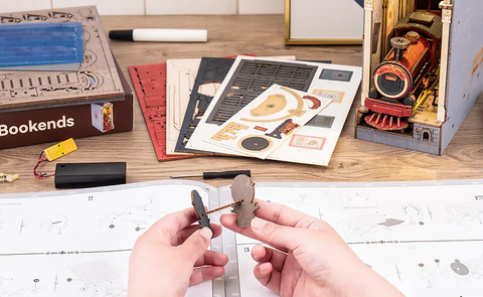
Between the punched cardboard sheet at (284, 75) and the wooden craft piece at (244, 200), what's closest to the camera?
the wooden craft piece

I need to know: is the spot at (295, 30) nearer the camera than the black handled tool is? Reply YES or NO.
NO

The spot at (29, 246) vs the spot at (305, 121): is the first one nearer the camera? Reply YES or NO.
YES

What depth does the camera see the miniature model train at? No need to be exact.
100 centimeters

